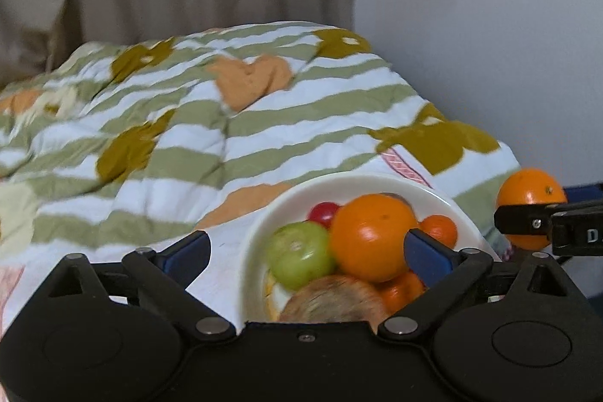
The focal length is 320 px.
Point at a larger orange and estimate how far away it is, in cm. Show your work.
Position in the image: (370, 226)
Edges: (361, 279), (381, 194)
Span in pixels = √((381 - 361)² + (279 - 194)²) = 87 px
True span ≈ 5.5 cm
Distance from the camera = focal length × true span / span in pixels = 320 × 5.5 / 87 = 20.2 cm
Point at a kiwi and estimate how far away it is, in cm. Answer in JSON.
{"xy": [336, 298], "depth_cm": 16.9}
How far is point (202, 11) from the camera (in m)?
1.122
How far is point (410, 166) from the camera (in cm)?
34.4
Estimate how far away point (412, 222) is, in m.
0.191
